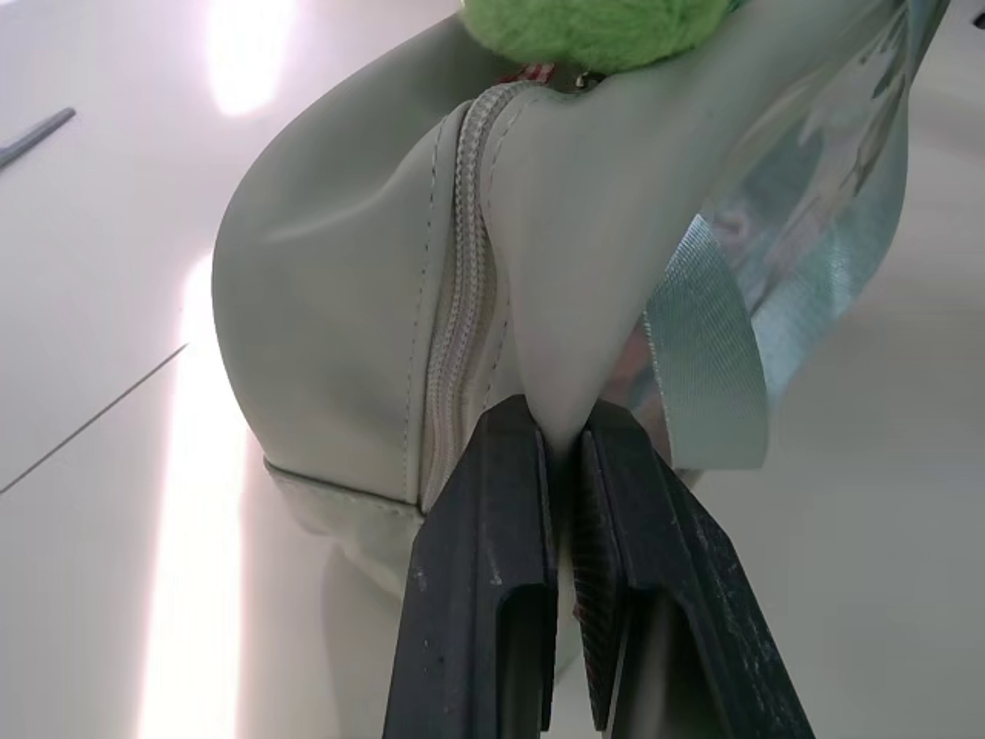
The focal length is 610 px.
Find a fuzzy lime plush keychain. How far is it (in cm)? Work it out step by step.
Position in the image: (607, 37)
Opposite edges: (476, 36), (707, 36)
Apparent span = 707 − 476 = 231 px
True span ≈ 3.7 cm
Depth = focal length × true span / apparent span = 610 × 3.7 / 231 = 9.8 cm
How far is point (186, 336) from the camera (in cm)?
27.0
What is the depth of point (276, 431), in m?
0.129
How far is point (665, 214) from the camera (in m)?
0.084
